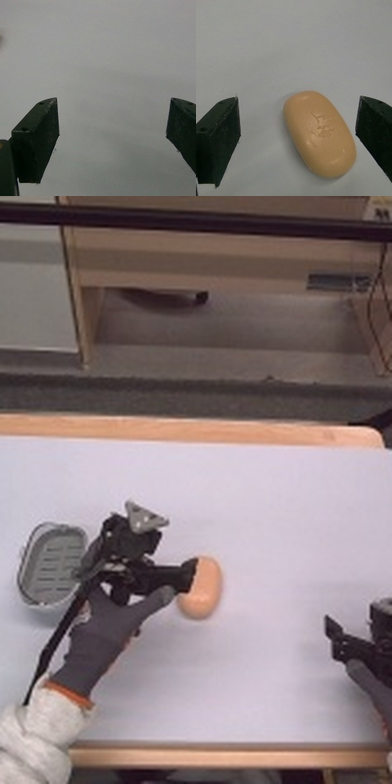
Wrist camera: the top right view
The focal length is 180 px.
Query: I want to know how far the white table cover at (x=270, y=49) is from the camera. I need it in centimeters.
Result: The camera is 25.3 centimeters from the white table cover at (x=270, y=49).
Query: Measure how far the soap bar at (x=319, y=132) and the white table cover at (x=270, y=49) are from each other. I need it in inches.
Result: That's roughly 5.6 inches.
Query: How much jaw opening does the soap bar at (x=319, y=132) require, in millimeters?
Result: I'd put it at 57 millimeters.
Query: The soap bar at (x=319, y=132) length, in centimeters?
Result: I'd say 9.0 centimeters.
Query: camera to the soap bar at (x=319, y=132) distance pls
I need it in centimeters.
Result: Roughly 16.7 centimeters.
